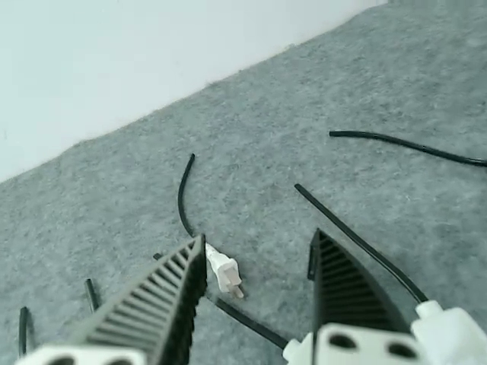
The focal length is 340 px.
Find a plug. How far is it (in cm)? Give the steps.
Pixel: (224, 266)
Edge pixels: (215, 274), (237, 265)
Size in pixels = sqrt((237 - 215)^2 + (274 - 265)^2) = 24 px
Actual size ≈ 1.5 cm
Distance from the camera = focal length * actual size / size in pixels = 340 * 1.5 / 24 = 21.2 cm
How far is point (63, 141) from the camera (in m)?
0.435
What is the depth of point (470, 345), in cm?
15.6
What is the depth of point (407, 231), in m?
0.222
